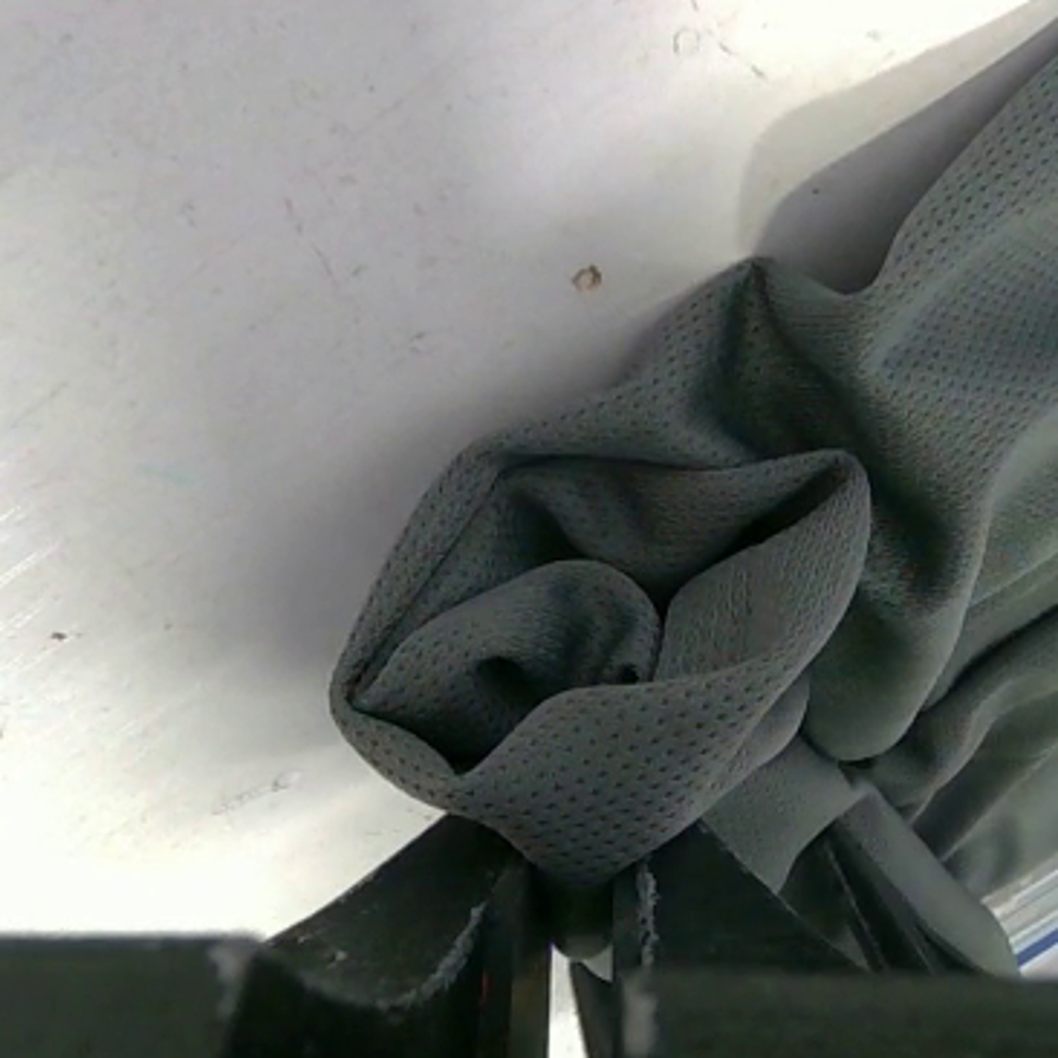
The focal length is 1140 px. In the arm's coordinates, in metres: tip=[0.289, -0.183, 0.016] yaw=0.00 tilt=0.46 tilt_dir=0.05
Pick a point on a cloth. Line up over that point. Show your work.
Cloth: pixel (966, 417)
Where the gripper would land: (569, 695)
Error right in the picture ≈ 0.041 m
Error up in the picture ≈ 0.047 m
Picture right, in the arm's axes = (cos(yaw), sin(yaw)) = (cos(0.00), sin(0.00)) = (1.000, 0.000)
Picture up, in the arm's axes = (-sin(yaw), cos(yaw)) = (0.000, 1.000)
Move = error right · picture right + error up · picture up = 0.041 · (1.000, 0.000) + 0.047 · (0.000, 1.000) = (0.041, 0.047) m
Target = tip + move = (0.289, -0.183) + (0.041, 0.047) = (0.330, -0.136) m
Length of the move = √(0.041² + 0.047²) = 0.062 m
Lined up before the move (within 0.02 m)? 0.062 ≥ 0.02, so no
